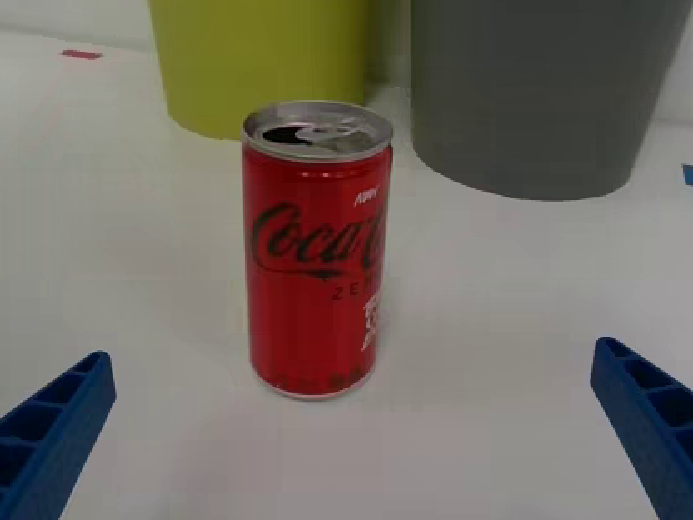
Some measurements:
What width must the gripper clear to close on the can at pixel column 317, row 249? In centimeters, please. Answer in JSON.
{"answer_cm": 4.9}

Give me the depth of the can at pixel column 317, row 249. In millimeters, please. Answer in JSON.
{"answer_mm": 217}

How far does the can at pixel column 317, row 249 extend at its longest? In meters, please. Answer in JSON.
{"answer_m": 0.111}

